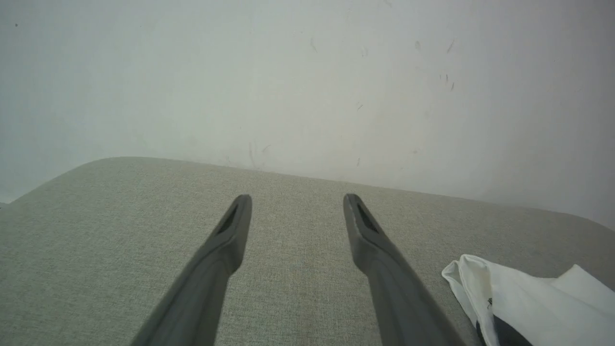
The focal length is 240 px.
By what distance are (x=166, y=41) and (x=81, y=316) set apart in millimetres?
481

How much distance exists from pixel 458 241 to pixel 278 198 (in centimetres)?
25.7

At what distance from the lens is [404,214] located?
36.2 centimetres

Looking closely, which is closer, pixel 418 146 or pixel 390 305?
pixel 390 305

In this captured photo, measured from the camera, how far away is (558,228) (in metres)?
0.38

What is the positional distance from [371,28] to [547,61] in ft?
1.21

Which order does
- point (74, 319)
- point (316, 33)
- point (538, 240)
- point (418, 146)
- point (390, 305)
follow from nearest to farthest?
point (390, 305) → point (74, 319) → point (538, 240) → point (316, 33) → point (418, 146)

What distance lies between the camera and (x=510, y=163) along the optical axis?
1.838 ft

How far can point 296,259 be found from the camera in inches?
10.13

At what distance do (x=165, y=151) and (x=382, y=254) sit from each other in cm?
64.4

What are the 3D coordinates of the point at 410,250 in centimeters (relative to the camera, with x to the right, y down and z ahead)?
(12.7, 10.1, 28.5)

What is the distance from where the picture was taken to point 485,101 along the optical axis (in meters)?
0.49

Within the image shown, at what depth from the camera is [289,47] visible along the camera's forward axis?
46.4 cm

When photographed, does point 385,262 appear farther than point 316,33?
No

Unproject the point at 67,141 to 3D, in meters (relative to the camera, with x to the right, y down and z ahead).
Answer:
(-0.614, -0.067, 0.581)

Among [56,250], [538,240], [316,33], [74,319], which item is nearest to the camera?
[74,319]

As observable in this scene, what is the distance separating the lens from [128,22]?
44.9cm

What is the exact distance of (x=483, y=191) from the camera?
59.9cm

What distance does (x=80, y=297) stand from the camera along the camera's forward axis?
0.20 meters

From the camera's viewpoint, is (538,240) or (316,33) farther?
(316,33)

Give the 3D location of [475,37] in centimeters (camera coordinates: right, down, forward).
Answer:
(32.6, -25.0, 43.8)

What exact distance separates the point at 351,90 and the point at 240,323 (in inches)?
17.68

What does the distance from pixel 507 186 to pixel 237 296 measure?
69.6cm
